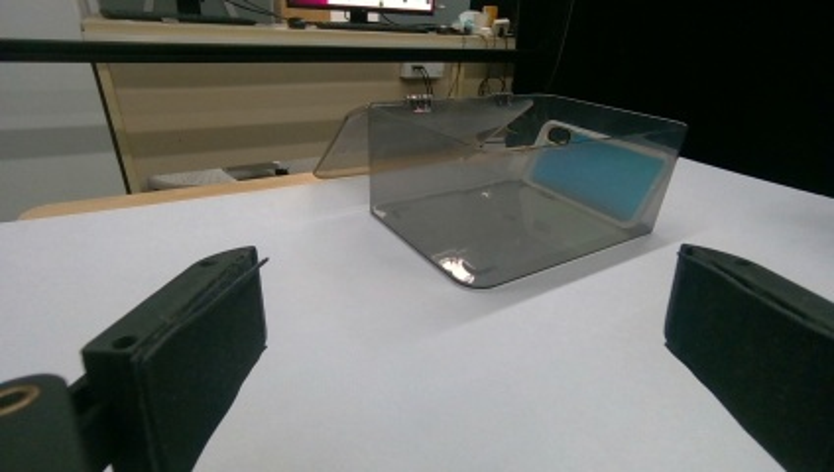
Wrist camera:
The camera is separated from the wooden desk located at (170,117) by 49.8 in.
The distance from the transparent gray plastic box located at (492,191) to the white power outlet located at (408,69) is 56.6 in.
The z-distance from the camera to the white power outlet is 61.8 in.
